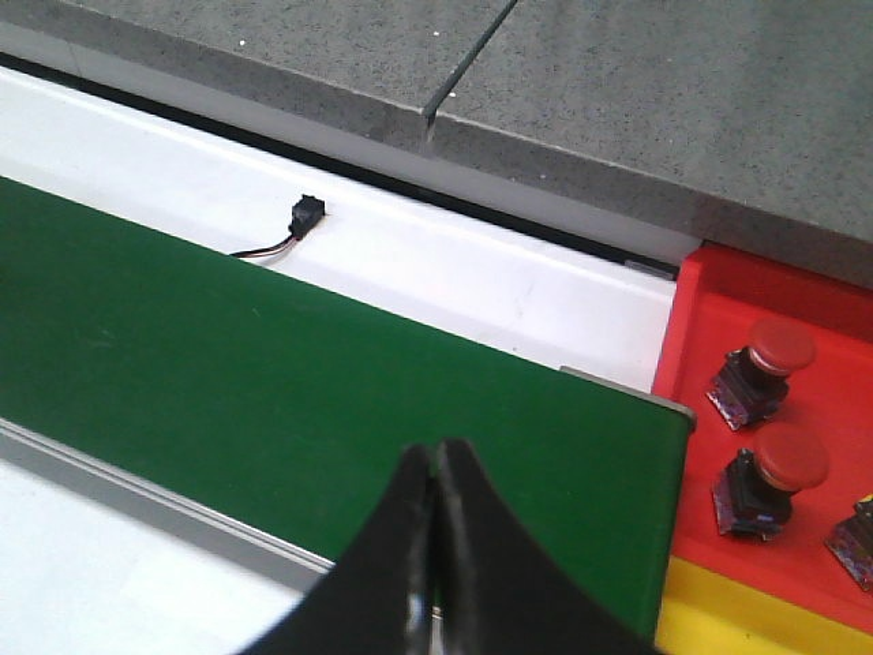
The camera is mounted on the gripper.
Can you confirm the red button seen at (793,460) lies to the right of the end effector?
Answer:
yes
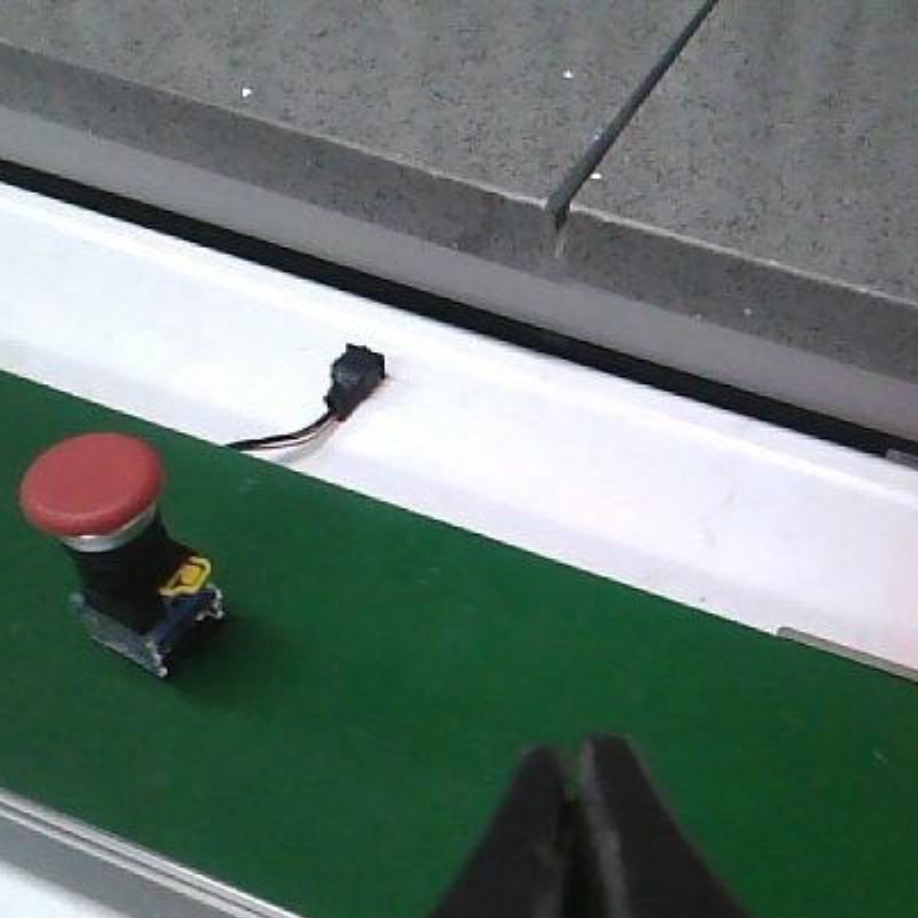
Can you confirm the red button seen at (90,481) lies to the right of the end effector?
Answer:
no
